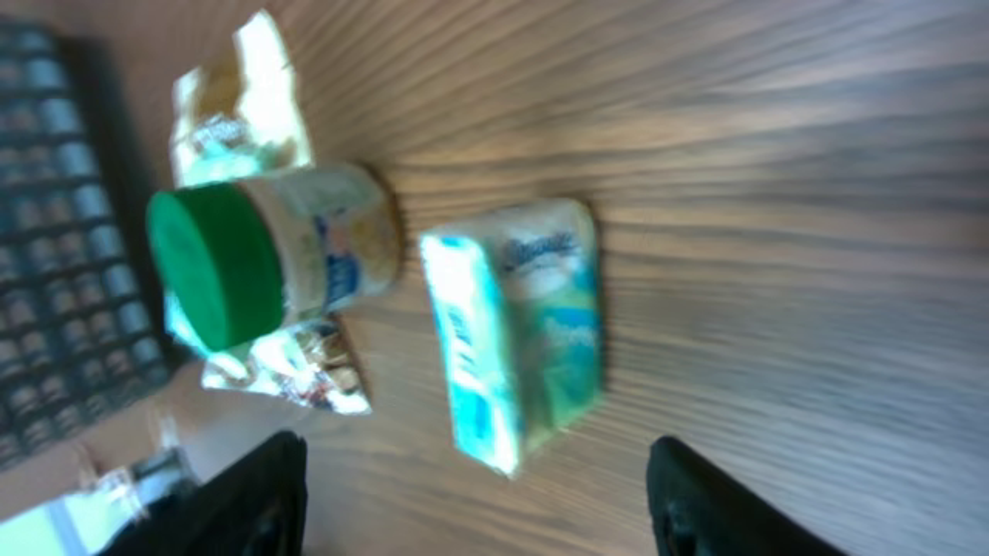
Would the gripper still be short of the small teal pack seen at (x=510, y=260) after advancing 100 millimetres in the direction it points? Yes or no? no
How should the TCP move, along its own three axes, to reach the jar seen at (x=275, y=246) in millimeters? You'd move 80 millimetres left, 4 millimetres up and 102 millimetres forward.
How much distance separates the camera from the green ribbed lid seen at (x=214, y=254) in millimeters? That's 173 millimetres.
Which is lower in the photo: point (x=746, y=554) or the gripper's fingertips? Point (x=746, y=554) is lower in the photo.
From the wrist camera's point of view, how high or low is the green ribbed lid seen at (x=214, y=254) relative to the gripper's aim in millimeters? Roughly 6 millimetres up.
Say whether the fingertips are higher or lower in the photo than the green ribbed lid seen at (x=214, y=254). In the photo, the fingertips appear lower than the green ribbed lid seen at (x=214, y=254).
